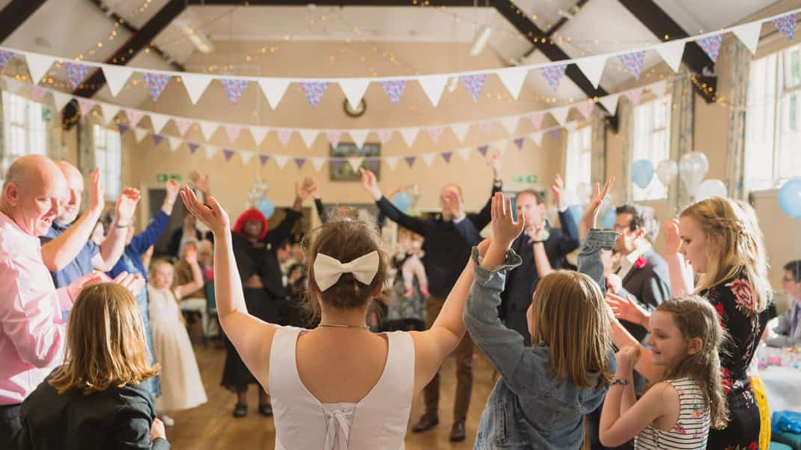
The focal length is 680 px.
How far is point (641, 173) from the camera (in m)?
7.363
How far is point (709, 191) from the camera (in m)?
5.551
